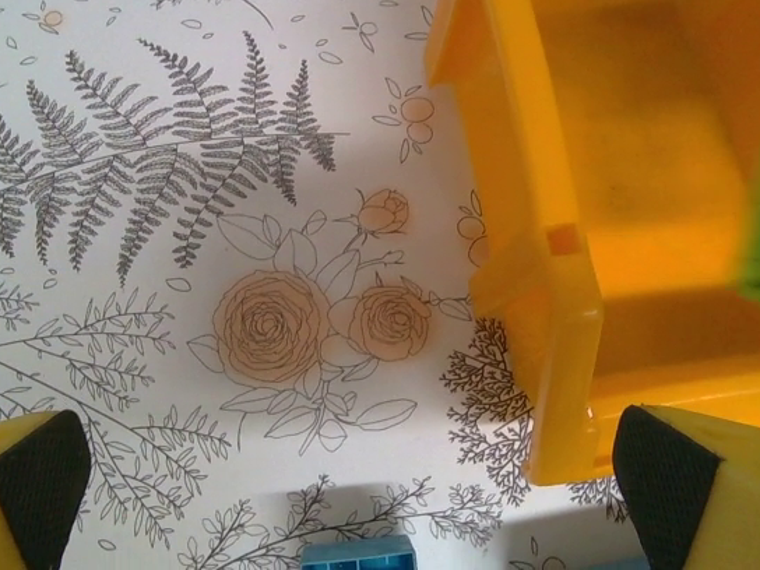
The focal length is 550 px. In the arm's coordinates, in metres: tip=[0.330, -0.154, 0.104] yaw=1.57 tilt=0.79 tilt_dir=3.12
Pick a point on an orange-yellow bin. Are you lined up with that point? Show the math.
Orange-yellow bin: pixel (605, 38)
Spot straight below the gripper: (343, 430)
Gap right in the image ≈ 0.108 m
Gap up in the image ≈ 0.147 m
Image right, in the arm's axes = (cos(yaw), sin(yaw)) = (cos(1.57), sin(1.57)) = (0.001, 1.000)
Image up, in the arm's axes = (-sin(yaw), cos(yaw)) = (-1.000, 0.001)
Move = gap right · image right + gap up · image up = 0.108 · (0.001, 1.000) + 0.147 · (-1.000, 0.001) = (-0.147, 0.108) m
New position = tip + move = (0.330, -0.154) + (-0.147, 0.108) = (0.183, -0.046) m
Distance to move = √((-0.147)² + 0.108²) = 0.182 m
Lined up (within 0.02 m)? 0.182 ≥ 0.02, so no
